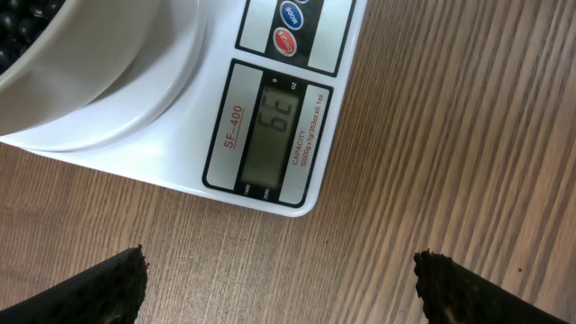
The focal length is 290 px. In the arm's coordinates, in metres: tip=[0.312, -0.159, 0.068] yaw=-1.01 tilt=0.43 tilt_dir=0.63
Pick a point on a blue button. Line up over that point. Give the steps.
Blue button: pixel (291, 13)
Going straight down, the gripper lands at: (291, 216)
Error right in the picture: about -0.001 m
Error up in the picture: about 0.110 m
Picture right, in the arm's axes = (cos(yaw), sin(yaw)) = (cos(-1.01), sin(-1.01)) = (0.532, -0.847)
Picture up, in the arm's axes = (-sin(yaw), cos(yaw)) = (0.847, 0.532)
Move = error right * picture right + error up * picture up = -0.001 * (0.532, -0.847) + 0.110 * (0.847, 0.532) = (0.093, 0.059) m
Goal = tip + move = (0.312, -0.159) + (0.093, 0.059) = (0.405, -0.100) m
Length of the move = sqrt(0.093^2 + 0.059^2) = 0.110 m
Already lined up (within 0.02 m)? 0.110 >= 0.02, so no
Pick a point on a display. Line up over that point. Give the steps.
Display: pixel (265, 161)
Going straight down, the gripper lands at: (291, 216)
Error right in the picture: about -0.014 m
Error up in the picture: about 0.032 m
Picture right, in the arm's axes = (cos(yaw), sin(yaw)) = (cos(-1.01), sin(-1.01)) = (0.532, -0.847)
Picture up, in the arm's axes = (-sin(yaw), cos(yaw)) = (0.847, 0.532)
Move = error right * picture right + error up * picture up = -0.014 * (0.532, -0.847) + 0.032 * (0.847, 0.532) = (0.020, 0.029) m
Goal = tip + move = (0.312, -0.159) + (0.020, 0.029) = (0.332, -0.130) m
Length of the move = sqrt(0.020^2 + 0.029^2) = 0.035 m
Already lined up (within 0.02 m)? 0.035 >= 0.02, so no
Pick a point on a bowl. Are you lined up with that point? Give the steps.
Bowl: pixel (83, 52)
Going straight down, the gripper lands at: (291, 216)
Error right in the picture: about -0.057 m
Error up in the picture: about 0.064 m
Picture right, in the arm's axes = (cos(yaw), sin(yaw)) = (cos(-1.01), sin(-1.01)) = (0.532, -0.847)
Picture up, in the arm's axes = (-sin(yaw), cos(yaw)) = (0.847, 0.532)
Move = error right * picture right + error up * picture up = -0.057 * (0.532, -0.847) + 0.064 * (0.847, 0.532) = (0.024, 0.082) m
Goal = tip + move = (0.312, -0.159) + (0.024, 0.082) = (0.336, -0.077) m
Length of the move = sqrt(0.024^2 + 0.082^2) = 0.085 m
Lined up (within 0.02 m)? 0.085 >= 0.02, so no
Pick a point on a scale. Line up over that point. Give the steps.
Scale: pixel (209, 125)
Going straight down, the gripper lands at: (291, 216)
Error right in the picture: about -0.042 m
Error up in the picture: about 0.051 m
Picture right, in the arm's axes = (cos(yaw), sin(yaw)) = (cos(-1.01), sin(-1.01)) = (0.532, -0.847)
Picture up, in the arm's axes = (-sin(yaw), cos(yaw)) = (0.847, 0.532)
Move = error right * picture right + error up * picture up = -0.042 * (0.532, -0.847) + 0.051 * (0.847, 0.532) = (0.021, 0.063) m
Goal = tip + move = (0.312, -0.159) + (0.021, 0.063) = (0.333, -0.096) m
Length of the move = sqrt(0.021^2 + 0.063^2) = 0.066 m
Already lined up (within 0.02 m)? 0.066 >= 0.02, so no
